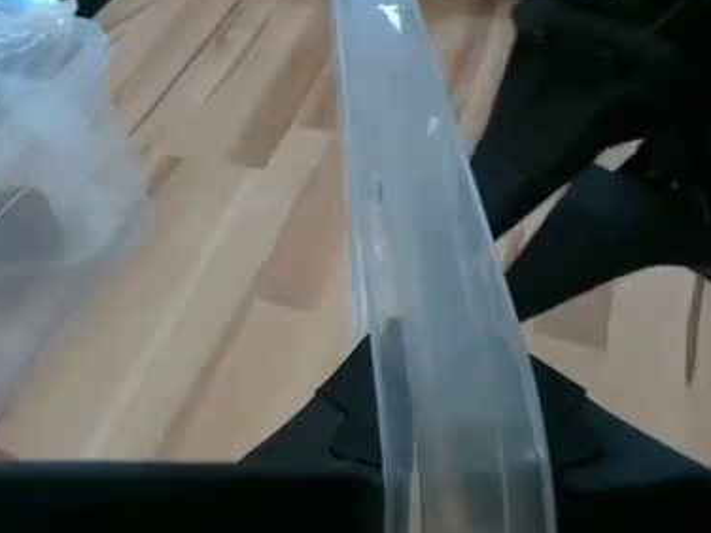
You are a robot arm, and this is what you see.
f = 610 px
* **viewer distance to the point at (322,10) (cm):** 59
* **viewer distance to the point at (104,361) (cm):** 39
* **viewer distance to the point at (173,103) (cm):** 53
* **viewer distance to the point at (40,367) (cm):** 39
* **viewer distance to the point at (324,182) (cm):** 46
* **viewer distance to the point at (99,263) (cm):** 43
